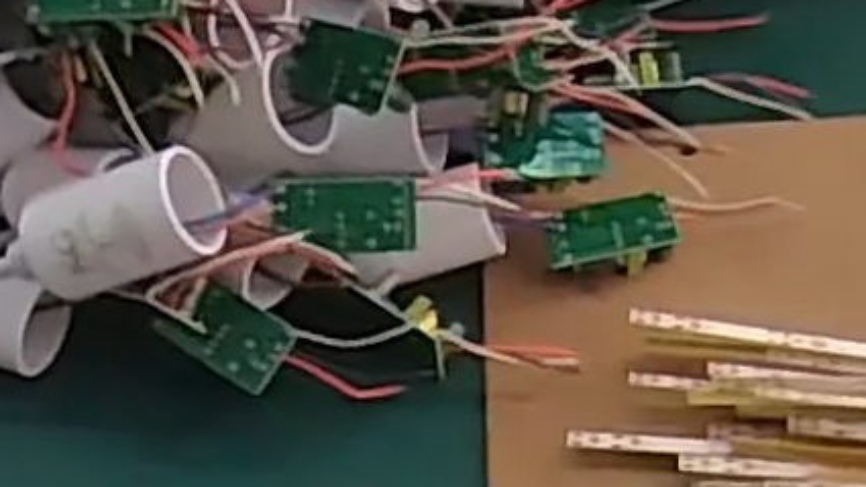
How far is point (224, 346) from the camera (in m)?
0.364
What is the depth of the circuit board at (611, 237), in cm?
39.7
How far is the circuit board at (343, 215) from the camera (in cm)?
36.0
